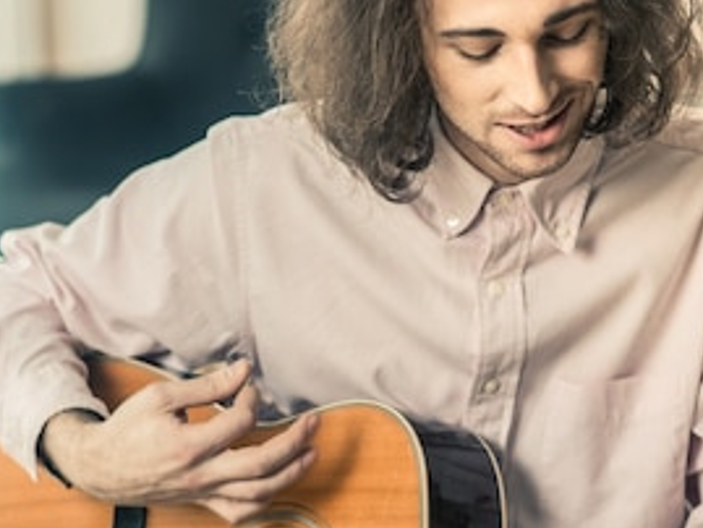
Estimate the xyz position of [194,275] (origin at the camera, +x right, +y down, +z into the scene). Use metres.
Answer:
(-0.12, 0.01, 1.41)

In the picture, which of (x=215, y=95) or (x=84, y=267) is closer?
(x=84, y=267)

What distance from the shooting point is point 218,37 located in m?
3.34

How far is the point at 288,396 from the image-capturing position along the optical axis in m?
1.41

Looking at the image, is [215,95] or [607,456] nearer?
[607,456]

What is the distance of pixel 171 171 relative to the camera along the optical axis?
142 centimetres

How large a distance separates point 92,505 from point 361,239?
288 mm

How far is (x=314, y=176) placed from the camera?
4.57 feet

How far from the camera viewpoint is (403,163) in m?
1.32

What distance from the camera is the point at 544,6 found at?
4.00ft

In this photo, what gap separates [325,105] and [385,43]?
9 centimetres

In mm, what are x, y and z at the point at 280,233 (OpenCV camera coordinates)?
(-52, -22, 1390)

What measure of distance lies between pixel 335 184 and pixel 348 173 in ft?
0.04

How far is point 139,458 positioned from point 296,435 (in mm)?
115

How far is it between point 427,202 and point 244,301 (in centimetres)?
17

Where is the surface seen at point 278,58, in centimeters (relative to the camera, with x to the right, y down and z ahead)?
(-6, -16, 146)

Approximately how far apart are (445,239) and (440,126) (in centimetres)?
8

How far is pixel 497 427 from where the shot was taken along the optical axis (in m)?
1.30

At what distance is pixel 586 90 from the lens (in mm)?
1248

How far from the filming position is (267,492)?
1.29 meters
